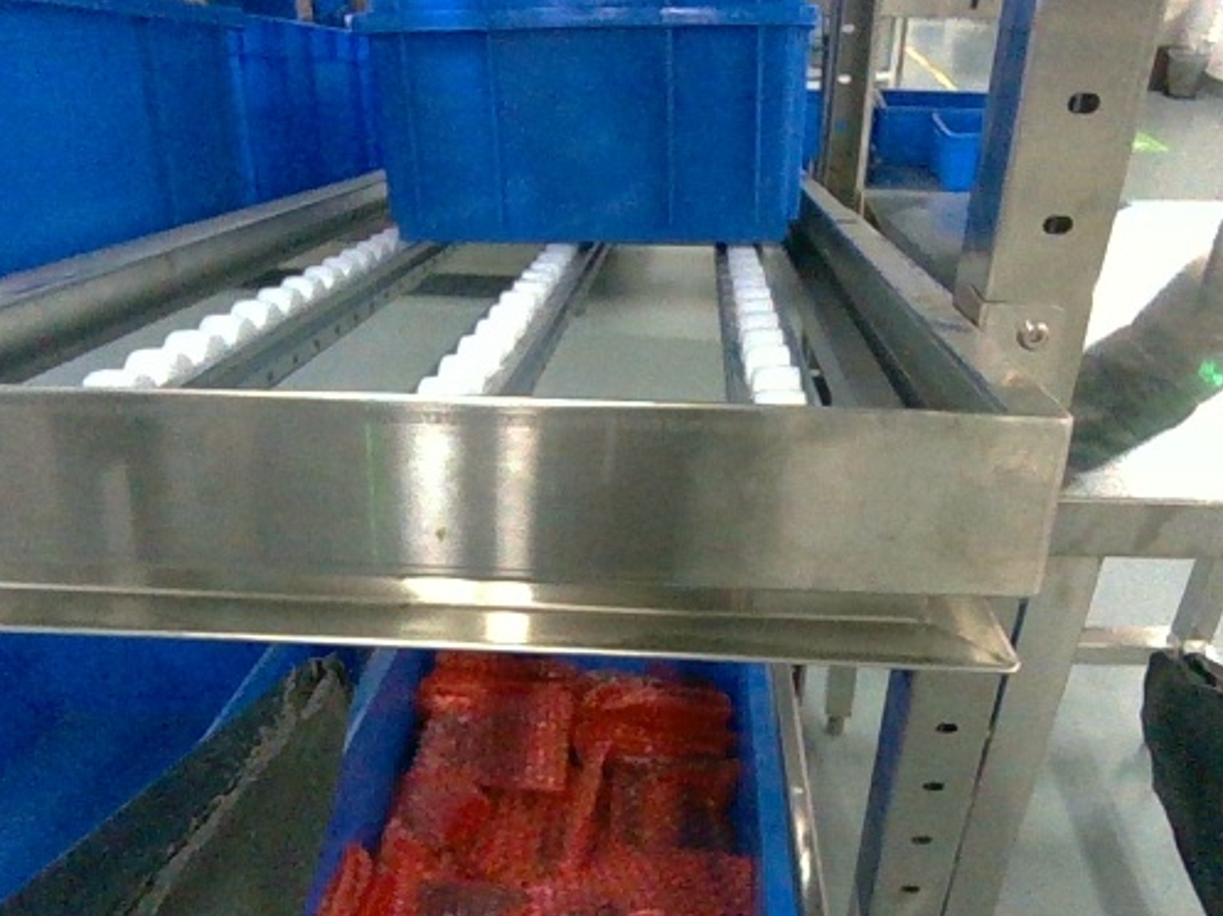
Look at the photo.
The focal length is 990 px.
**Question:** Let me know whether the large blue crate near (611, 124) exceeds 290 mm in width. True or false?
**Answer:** false

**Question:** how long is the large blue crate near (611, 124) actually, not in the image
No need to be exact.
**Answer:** It's 325 mm long.

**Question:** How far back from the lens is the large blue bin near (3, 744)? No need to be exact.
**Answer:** 983 mm, roughly.

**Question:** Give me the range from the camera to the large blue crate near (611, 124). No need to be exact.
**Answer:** The depth is 753 mm.

